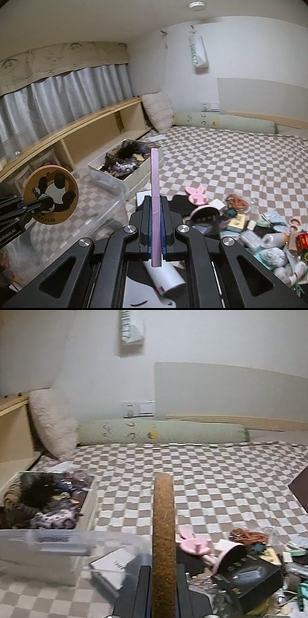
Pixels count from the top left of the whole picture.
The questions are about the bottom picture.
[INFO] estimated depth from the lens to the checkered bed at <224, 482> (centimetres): 89.9
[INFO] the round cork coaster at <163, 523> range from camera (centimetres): 8.5
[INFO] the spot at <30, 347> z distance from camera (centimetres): 116.9
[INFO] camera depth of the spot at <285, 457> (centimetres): 109.1
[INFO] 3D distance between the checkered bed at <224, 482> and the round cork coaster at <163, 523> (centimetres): 85.4
